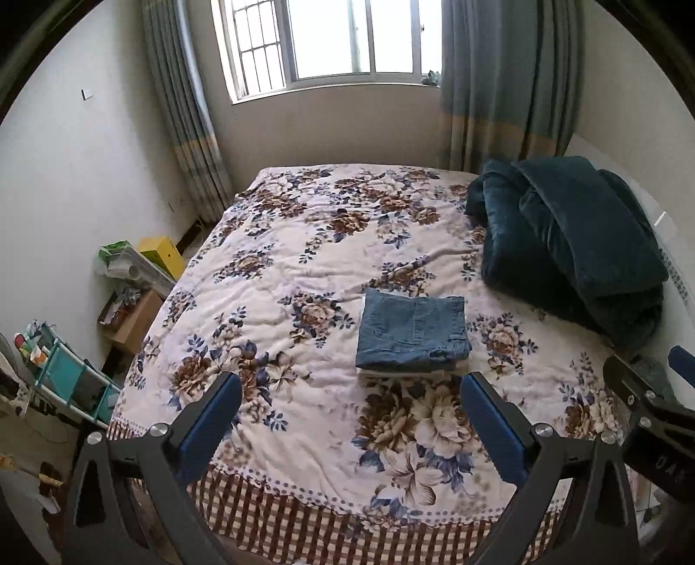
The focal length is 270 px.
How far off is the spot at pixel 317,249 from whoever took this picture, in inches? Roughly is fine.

39 inches

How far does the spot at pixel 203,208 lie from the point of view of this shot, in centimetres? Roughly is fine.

195 centimetres

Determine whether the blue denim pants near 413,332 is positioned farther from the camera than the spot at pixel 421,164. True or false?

False

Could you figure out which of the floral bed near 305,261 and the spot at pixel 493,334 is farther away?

The floral bed near 305,261

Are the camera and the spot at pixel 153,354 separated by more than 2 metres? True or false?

False

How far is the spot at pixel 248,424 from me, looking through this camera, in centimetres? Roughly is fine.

58 centimetres

